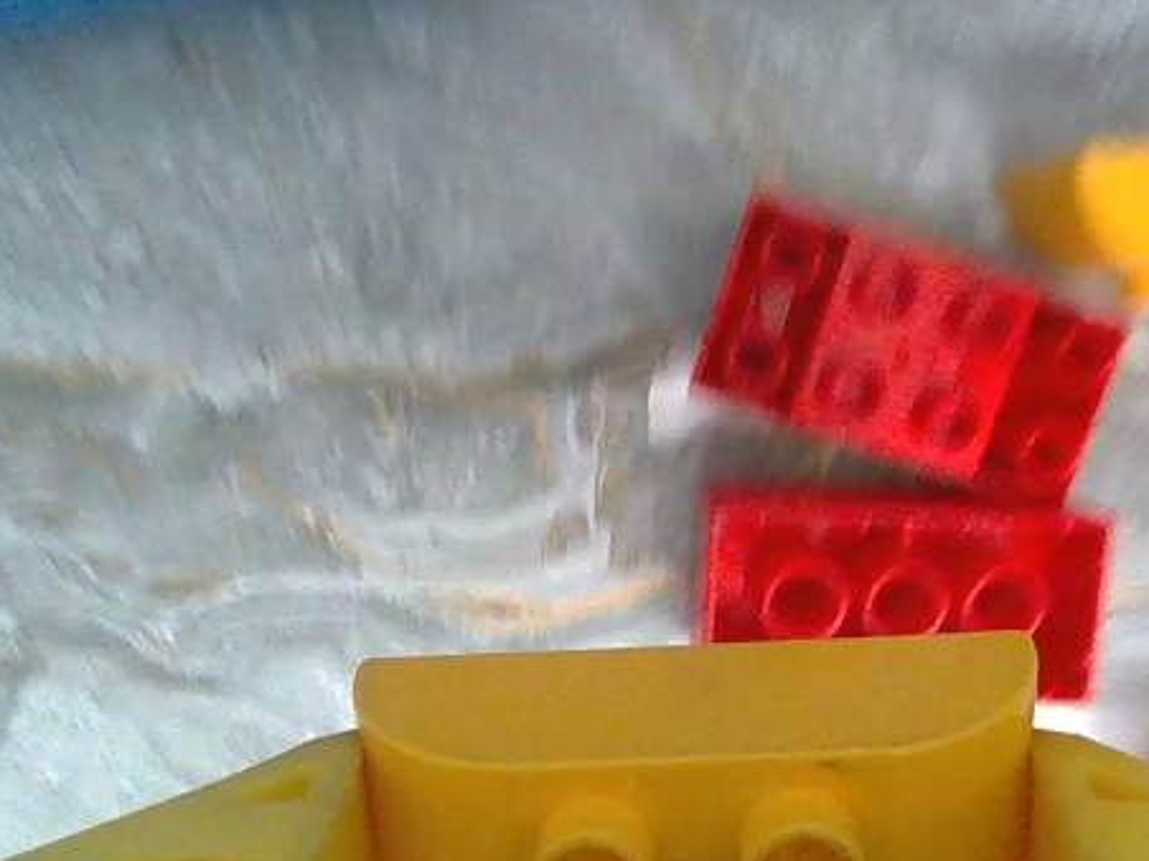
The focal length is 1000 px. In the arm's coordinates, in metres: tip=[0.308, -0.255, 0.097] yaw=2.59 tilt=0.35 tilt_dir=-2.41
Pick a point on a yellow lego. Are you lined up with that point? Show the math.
Yellow lego: at (695, 796)
Spot straight below the gripper: (695, 803)
Gap right in the image ~ -0.002 m
Gap up in the image ~ 0.008 m
Image right, in the arm's axes = (cos(yaw), sin(yaw)) = (cos(2.59), sin(2.59)) = (-0.852, 0.524)
Image up, in the arm's axes = (-sin(yaw), cos(yaw)) = (-0.524, -0.852)
Move = gap right * image right + gap up * image up = -0.002 * (-0.852, 0.524) + 0.008 * (-0.524, -0.852) = (-0.002, -0.008) m
Goal = tip + move = (0.308, -0.255) + (-0.002, -0.008) = (0.306, -0.263) m
Length of the move = sqrt((-0.002)**2 + (-0.008)**2) = 0.008 m
Lined up (within 0.02 m)? 0.008 < 0.02, so yes
